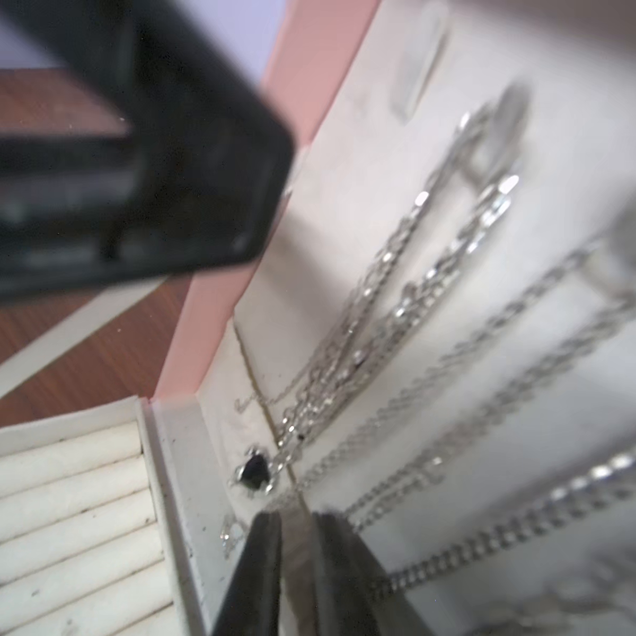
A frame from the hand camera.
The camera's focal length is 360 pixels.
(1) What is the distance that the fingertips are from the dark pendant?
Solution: around 2 cm
